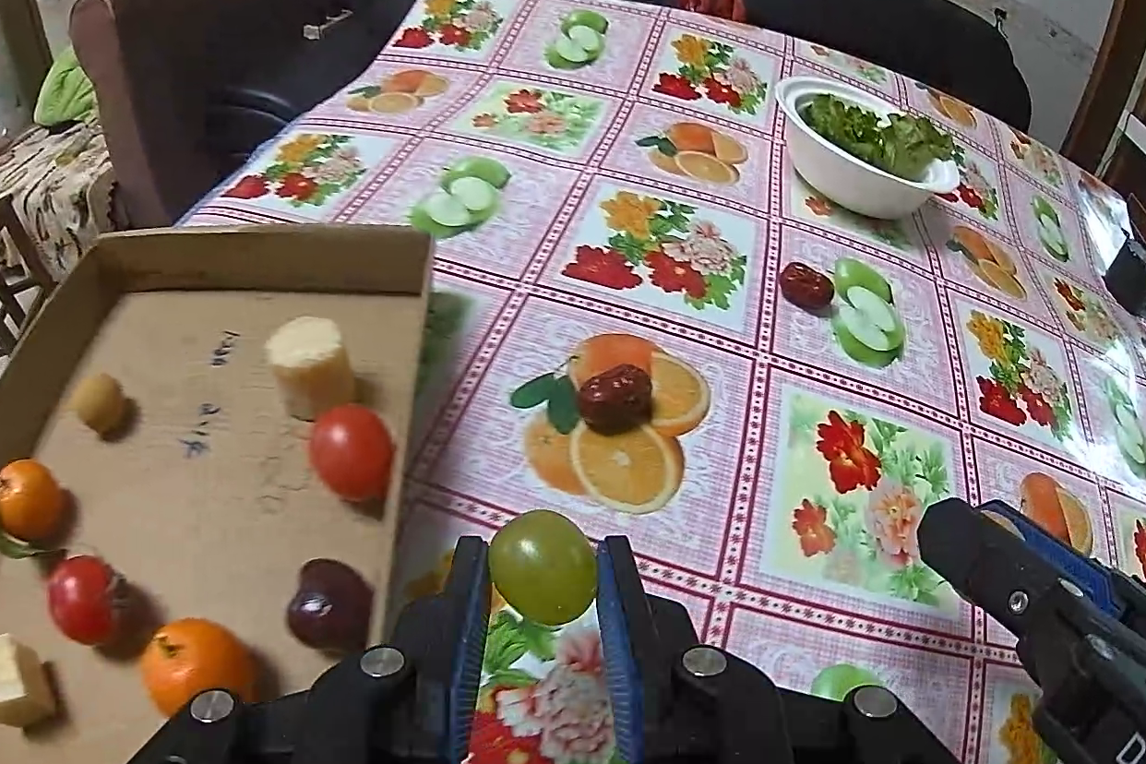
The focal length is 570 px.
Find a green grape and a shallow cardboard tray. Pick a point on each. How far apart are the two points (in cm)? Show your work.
Green grape: at (541, 557), depth ≈ 11.6 cm
Shallow cardboard tray: at (208, 507), depth ≈ 19.1 cm
Offset across the image ≈ 12.9 cm
Depth offset = 19.1 - 11.6 = 7.5 cm
Straight-line distance = sqrt(offset across the image^2 + depth offset^2) = sqrt(12.9^2 + 7.5^2) = 14.9 cm
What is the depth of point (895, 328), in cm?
27.8
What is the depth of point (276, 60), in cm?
111.6
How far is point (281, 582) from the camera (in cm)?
17.8
